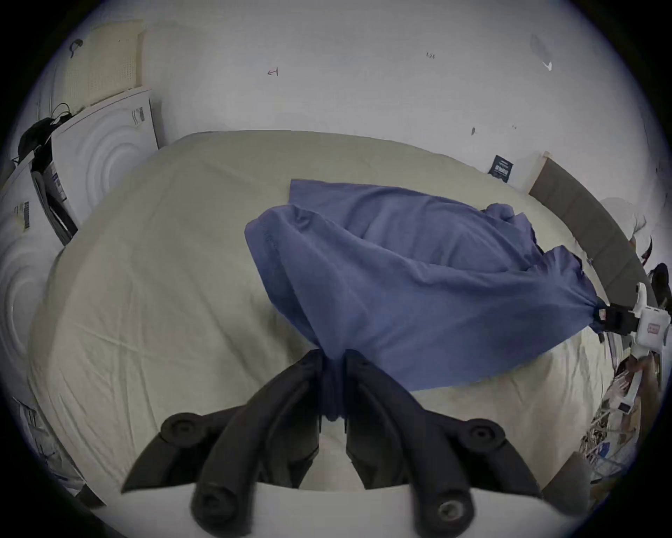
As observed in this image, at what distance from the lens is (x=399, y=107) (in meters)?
0.66

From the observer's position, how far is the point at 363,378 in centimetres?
7.5

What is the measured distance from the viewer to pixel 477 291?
189mm

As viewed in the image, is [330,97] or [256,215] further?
[330,97]

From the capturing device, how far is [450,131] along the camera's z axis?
0.71 meters

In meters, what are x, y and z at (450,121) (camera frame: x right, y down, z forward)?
(0.548, -0.711, 0.674)

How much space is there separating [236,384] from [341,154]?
21.68 inches

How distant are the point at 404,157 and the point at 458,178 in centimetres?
20.1

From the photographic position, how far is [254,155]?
1.432 feet

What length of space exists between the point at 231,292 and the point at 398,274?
17.1 cm

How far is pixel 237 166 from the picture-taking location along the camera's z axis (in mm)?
381

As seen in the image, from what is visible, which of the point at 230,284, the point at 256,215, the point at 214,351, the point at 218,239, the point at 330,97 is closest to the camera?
the point at 214,351

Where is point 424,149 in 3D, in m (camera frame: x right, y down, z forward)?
(0.415, -0.571, 0.775)

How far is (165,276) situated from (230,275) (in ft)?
0.31

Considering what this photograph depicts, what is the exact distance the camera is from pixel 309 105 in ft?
2.16

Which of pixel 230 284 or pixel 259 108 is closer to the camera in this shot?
pixel 230 284

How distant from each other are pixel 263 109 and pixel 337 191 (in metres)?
0.74

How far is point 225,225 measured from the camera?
251 mm

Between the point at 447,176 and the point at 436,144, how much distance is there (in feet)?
1.32

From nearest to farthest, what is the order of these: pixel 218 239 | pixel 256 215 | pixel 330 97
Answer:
pixel 218 239
pixel 256 215
pixel 330 97

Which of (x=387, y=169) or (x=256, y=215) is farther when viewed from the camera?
(x=387, y=169)

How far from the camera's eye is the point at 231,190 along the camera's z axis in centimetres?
31.1

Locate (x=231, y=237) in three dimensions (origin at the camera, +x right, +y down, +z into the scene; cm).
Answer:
(-14.0, -4.3, 23.8)
